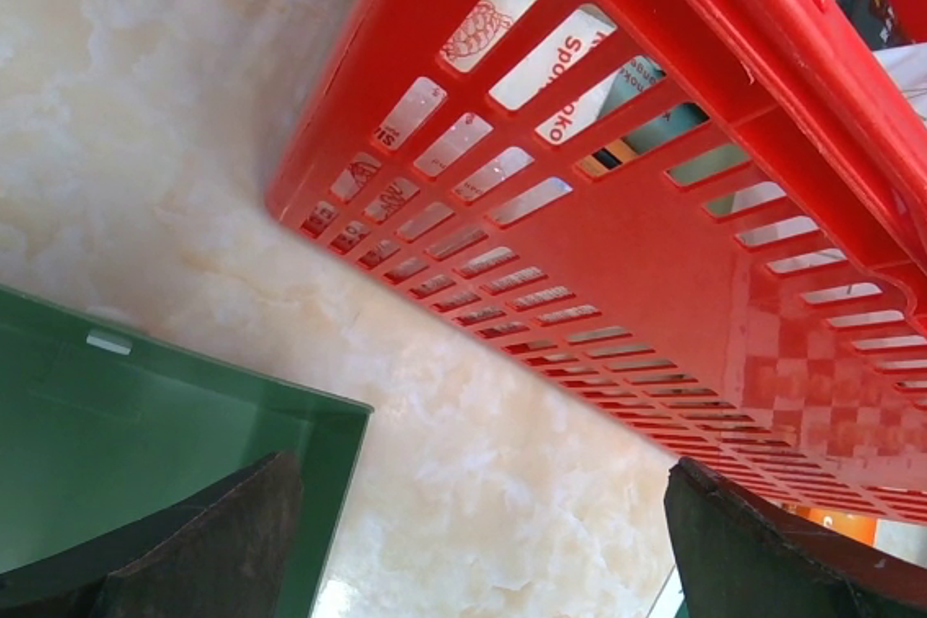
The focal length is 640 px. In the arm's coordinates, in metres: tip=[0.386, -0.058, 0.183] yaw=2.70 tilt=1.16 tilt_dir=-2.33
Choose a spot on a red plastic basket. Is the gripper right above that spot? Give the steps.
Red plastic basket: at (828, 383)
Spot straight below the gripper: (265, 491)
Offset right in the image: about 0.156 m
Offset up in the image: about 0.038 m
Image right, in the arm's axes = (cos(yaw), sin(yaw)) = (cos(2.70), sin(2.70)) = (-0.904, 0.427)
Image up, in the arm's axes = (-sin(yaw), cos(yaw)) = (-0.427, -0.904)
Move = offset right * image right + offset up * image up = 0.156 * (-0.904, 0.427) + 0.038 * (-0.427, -0.904) = (-0.157, 0.032) m
Goal = tip + move = (0.386, -0.058) + (-0.157, 0.032) = (0.229, -0.026) m
Length of the move = sqrt((-0.157)^2 + 0.032^2) = 0.160 m
Lined up (within 0.02 m)? 0.160 >= 0.02, so no
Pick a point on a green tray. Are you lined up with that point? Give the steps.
Green tray: at (76, 438)
Spot straight below the gripper: (265, 491)
Offset right in the image: about -0.075 m
Offset up in the image: about 0.019 m
Image right, in the arm's axes = (cos(yaw), sin(yaw)) = (cos(2.70), sin(2.70)) = (-0.904, 0.427)
Image up, in the arm's axes = (-sin(yaw), cos(yaw)) = (-0.427, -0.904)
Move = offset right * image right + offset up * image up = -0.075 * (-0.904, 0.427) + 0.019 * (-0.427, -0.904) = (0.060, -0.049) m
Goal = tip + move = (0.386, -0.058) + (0.060, -0.049) = (0.446, -0.107) m
Length of the move = sqrt(0.060^2 + (-0.049)^2) = 0.077 m
Lined up (within 0.02 m)? 0.077 >= 0.02, so no
